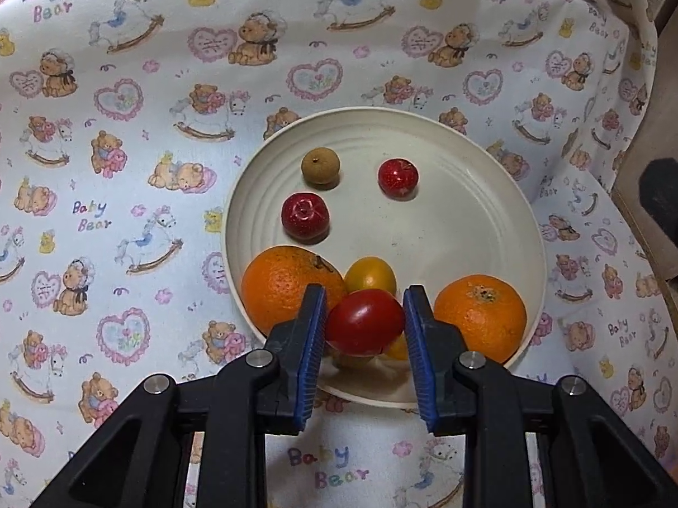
nearest pick (the small red fruit @ (306, 214), the plate)	the small red fruit
estimated width of the small red fruit @ (306, 214)	1 inch
the tan round fruit @ (321, 164) physical width	1 inch
the tan round fruit @ (321, 164) distance from lens	8 inches
